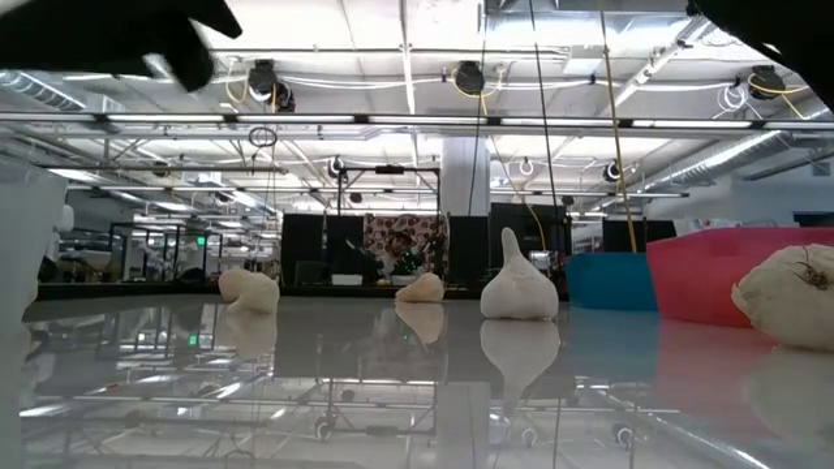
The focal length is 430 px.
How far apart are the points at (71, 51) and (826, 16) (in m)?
0.457
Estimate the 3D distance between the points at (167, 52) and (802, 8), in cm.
41.9
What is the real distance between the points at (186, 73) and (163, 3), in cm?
3.5
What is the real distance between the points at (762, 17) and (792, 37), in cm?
2.9
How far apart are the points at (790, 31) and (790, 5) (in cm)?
2.4
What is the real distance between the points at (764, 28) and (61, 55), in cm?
44.4
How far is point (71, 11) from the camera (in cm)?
20.1
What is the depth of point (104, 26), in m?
0.204
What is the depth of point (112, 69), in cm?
21.3
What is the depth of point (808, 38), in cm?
31.0
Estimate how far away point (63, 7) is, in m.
0.200
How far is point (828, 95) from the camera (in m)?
0.336
